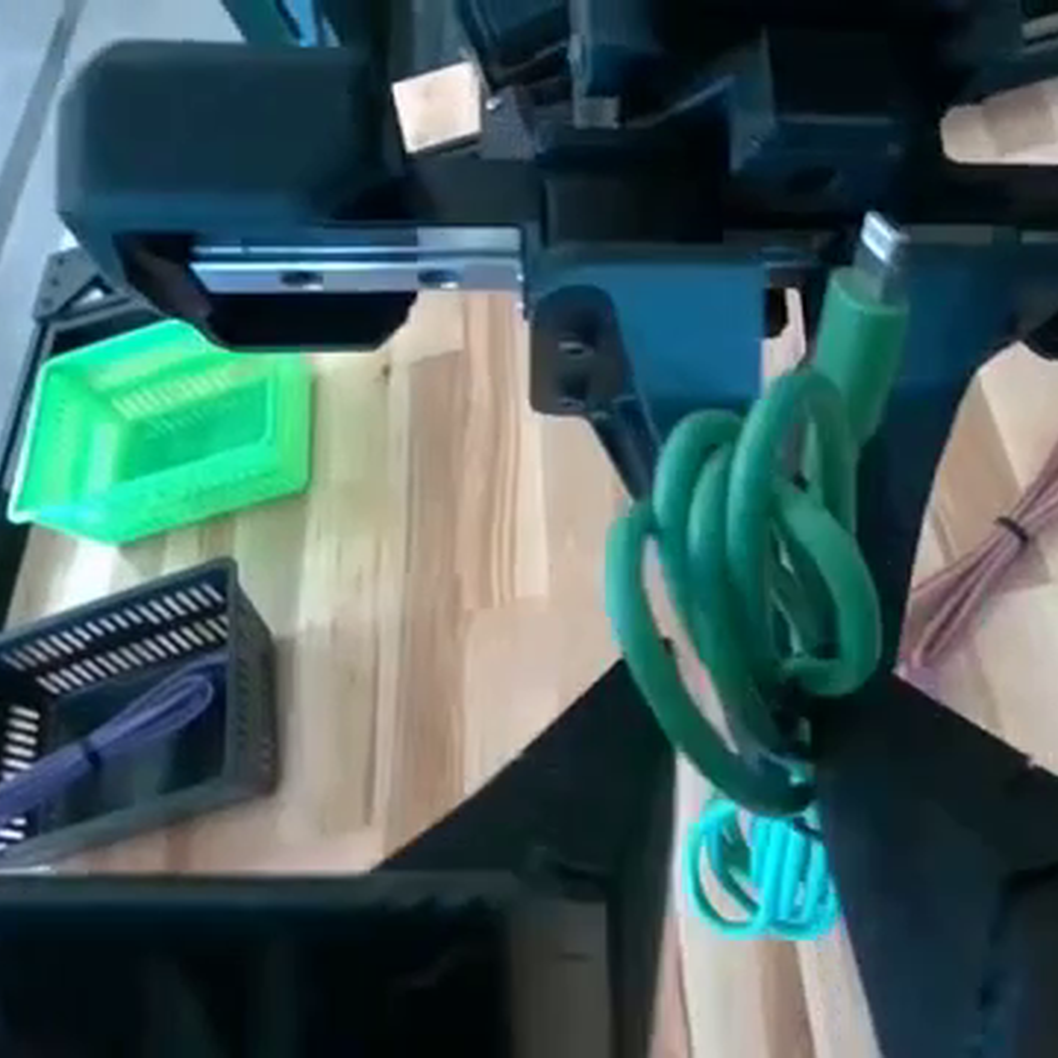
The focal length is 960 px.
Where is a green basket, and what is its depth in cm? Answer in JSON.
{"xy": [171, 421], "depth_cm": 57.3}
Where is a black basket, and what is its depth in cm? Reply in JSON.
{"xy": [42, 680], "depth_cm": 47.7}
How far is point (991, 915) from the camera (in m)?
0.06
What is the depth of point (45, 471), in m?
0.52
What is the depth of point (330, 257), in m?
0.14
